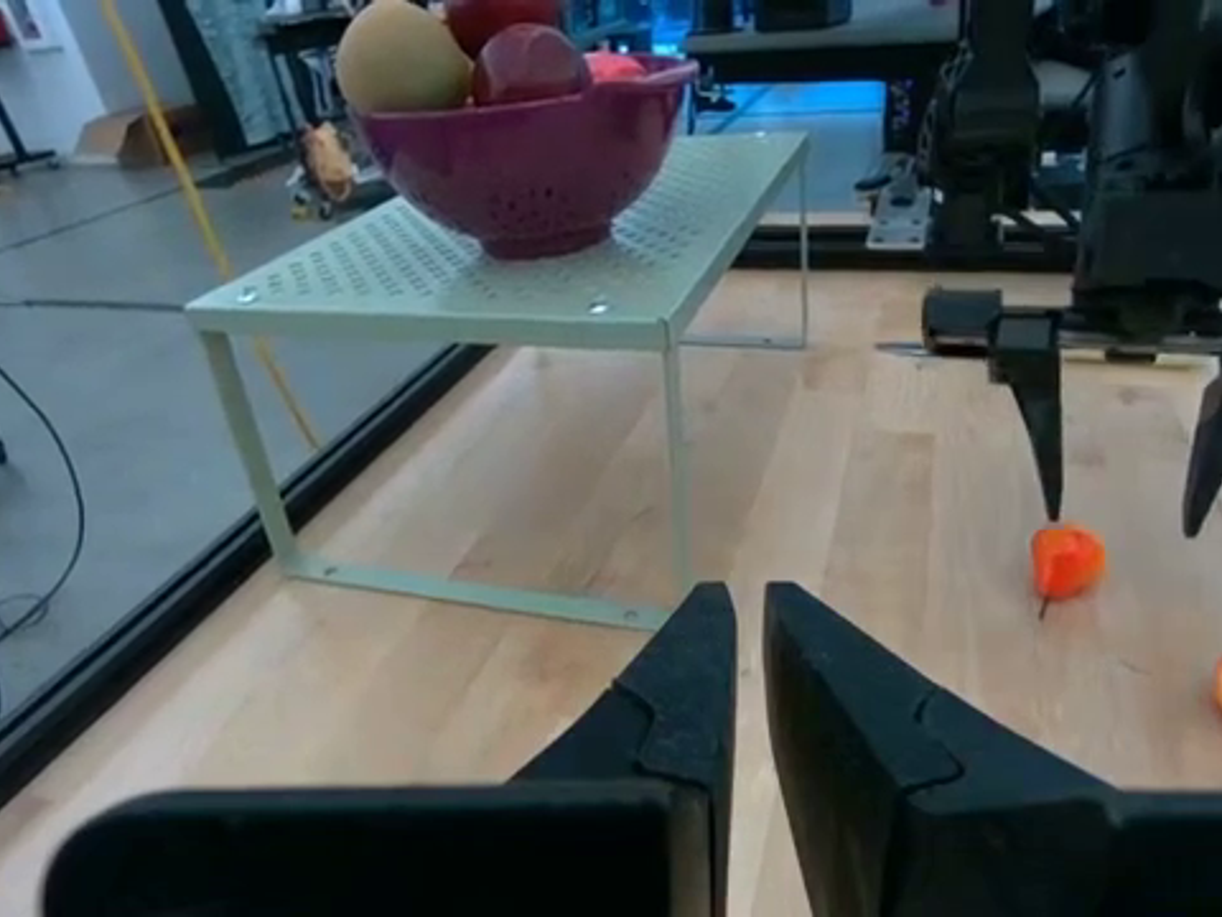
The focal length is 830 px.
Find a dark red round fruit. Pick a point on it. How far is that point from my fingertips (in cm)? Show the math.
Where the fingertips would meet: at (739, 611), depth ≈ 11.0 cm
Dark red round fruit: at (530, 62), depth ≈ 30.5 cm
Forward = object depth − fingertip depth = 30.5 − 11.0 = 19.5 cm
Right of the fingertips ≈ -5.9 cm
Down from the fingertips ≈ -16.9 cm
Total distance = √(forward² + right² + down²) = √(19.5² + (-5.9)² + (-16.9)²) = 26.5 cm
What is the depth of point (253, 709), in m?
0.362
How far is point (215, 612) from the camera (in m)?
0.421
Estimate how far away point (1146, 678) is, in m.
0.328
